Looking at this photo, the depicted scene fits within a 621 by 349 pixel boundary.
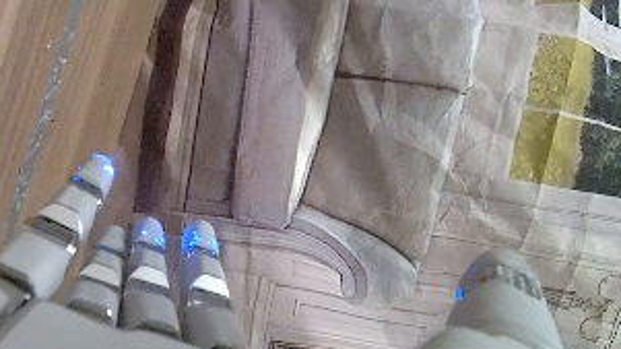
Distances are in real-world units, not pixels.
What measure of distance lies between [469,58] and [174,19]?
0.34 m

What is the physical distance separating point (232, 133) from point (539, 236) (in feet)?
1.21

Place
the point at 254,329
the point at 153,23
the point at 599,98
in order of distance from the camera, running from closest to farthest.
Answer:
the point at 254,329, the point at 153,23, the point at 599,98

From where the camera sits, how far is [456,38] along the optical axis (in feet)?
1.93

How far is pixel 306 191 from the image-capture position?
22.60 inches

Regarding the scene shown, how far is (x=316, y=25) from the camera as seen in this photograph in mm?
593

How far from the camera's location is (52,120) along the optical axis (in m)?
0.29

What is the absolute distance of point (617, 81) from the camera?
2.071 ft

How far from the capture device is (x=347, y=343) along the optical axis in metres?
0.54

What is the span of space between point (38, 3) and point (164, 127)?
0.30 meters

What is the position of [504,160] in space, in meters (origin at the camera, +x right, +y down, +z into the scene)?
(0.211, -0.011, 0.591)

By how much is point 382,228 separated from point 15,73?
458mm

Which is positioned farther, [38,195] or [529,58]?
[529,58]

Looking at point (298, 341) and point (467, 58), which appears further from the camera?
point (467, 58)

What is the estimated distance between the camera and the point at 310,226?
562mm

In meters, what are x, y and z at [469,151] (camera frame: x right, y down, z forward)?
(0.174, -0.021, 0.591)

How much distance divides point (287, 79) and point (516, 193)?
0.29 metres

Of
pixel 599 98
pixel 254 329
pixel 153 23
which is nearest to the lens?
pixel 254 329

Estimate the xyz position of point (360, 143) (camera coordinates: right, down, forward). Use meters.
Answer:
(0.054, -0.033, 0.594)

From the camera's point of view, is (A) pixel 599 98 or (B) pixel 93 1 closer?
(B) pixel 93 1

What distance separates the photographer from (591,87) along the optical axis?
0.61 metres

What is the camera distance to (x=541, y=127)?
0.59m

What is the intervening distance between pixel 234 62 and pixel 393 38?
0.612 ft
